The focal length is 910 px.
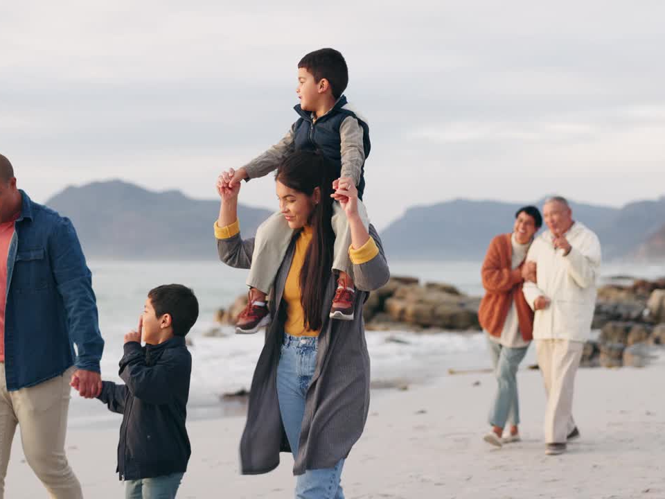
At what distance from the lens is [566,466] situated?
22.6 feet

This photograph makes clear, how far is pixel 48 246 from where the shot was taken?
13.7ft

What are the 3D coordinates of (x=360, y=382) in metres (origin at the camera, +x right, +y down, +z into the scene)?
(0.12, 0.58, 3.94)

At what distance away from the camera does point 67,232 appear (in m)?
4.22

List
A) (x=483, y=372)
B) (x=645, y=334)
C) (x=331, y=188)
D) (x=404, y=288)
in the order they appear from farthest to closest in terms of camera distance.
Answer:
1. (x=404, y=288)
2. (x=645, y=334)
3. (x=483, y=372)
4. (x=331, y=188)

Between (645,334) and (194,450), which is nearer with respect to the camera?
(194,450)

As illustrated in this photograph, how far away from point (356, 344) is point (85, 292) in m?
1.27

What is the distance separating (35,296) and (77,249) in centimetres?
28

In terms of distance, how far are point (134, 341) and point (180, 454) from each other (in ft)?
1.88

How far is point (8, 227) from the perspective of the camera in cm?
420

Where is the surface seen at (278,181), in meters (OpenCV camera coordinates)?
(-0.23, -0.29, 3.90)

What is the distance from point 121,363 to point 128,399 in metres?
0.23

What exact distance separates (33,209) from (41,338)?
2.00ft

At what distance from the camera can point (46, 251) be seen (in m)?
4.13

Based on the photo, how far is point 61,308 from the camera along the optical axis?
4.23 meters

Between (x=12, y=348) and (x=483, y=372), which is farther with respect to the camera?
(x=483, y=372)

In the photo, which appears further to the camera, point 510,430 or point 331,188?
point 510,430

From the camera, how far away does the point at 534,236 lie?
27.2ft

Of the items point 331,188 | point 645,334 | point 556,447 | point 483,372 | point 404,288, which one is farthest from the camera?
point 404,288

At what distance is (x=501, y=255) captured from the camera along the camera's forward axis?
8.11 m

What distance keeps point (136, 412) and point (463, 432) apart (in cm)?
511

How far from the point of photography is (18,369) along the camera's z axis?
160 inches

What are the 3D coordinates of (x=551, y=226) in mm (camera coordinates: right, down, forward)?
(1785, -190, 7455)
